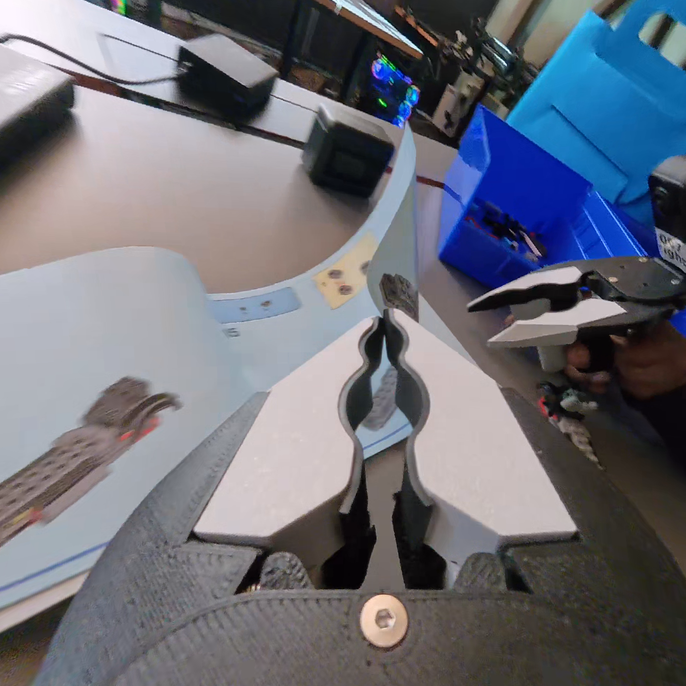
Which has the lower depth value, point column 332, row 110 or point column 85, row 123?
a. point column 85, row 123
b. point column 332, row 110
a.
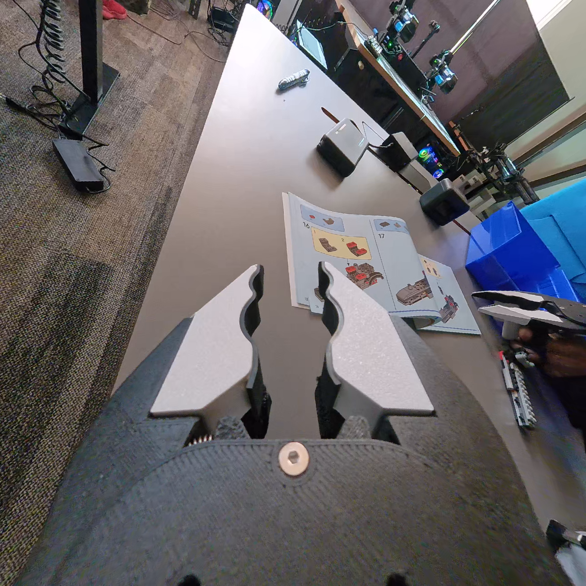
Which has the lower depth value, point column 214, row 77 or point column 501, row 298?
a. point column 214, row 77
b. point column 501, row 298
b.
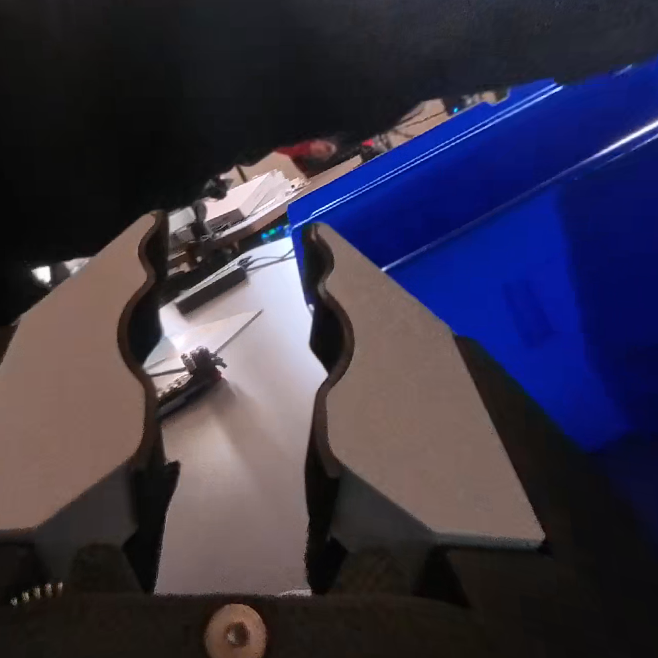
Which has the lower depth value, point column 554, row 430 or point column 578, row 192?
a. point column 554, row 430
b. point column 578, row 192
a.
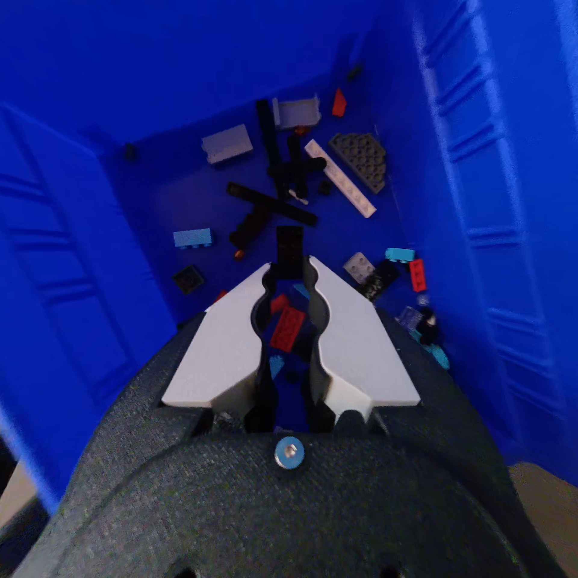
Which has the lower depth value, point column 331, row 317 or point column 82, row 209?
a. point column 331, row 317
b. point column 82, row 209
a.
